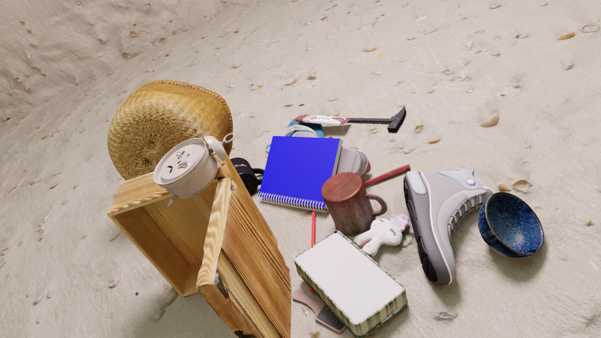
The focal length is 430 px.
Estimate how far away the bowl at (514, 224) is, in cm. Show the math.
Edge pixels: (477, 225), (542, 226)
True size across the view ~ 10.9 cm
Size in the image = sqrt((542 - 477)**2 + (226 - 225)**2) = 65 px
Distance from the camera = focal length * true size / size in the image = 430 * 10.9 / 65 = 72.1 cm
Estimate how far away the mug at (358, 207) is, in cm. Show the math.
Edge pixels: (324, 183), (369, 229)
True size across the view ~ 13.3 cm
Size in the image = sqrt((369 - 324)**2 + (229 - 183)**2) = 64 px
Distance from the camera = focal length * true size / size in the image = 430 * 13.3 / 64 = 89.4 cm
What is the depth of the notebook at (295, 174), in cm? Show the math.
Edge pixels: (307, 137), (292, 207)
True size across the view ~ 17.2 cm
Size in the image = sqrt((307 - 292)**2 + (207 - 137)**2) = 72 px
Distance from the camera = focal length * true size / size in the image = 430 * 17.2 / 72 = 102.7 cm
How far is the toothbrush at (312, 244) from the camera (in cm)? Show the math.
Edge pixels: (314, 211), (312, 291)
True size across the view ~ 16.7 cm
Size in the image = sqrt((314 - 312)**2 + (291 - 211)**2) = 80 px
Distance from the camera = focal length * true size / size in the image = 430 * 16.7 / 80 = 89.8 cm
